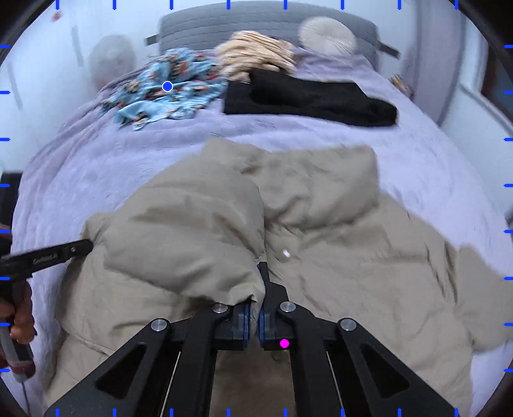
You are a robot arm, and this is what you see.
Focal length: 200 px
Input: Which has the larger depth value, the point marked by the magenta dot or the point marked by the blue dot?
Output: The point marked by the blue dot.
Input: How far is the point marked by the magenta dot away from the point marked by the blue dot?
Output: 682 mm.
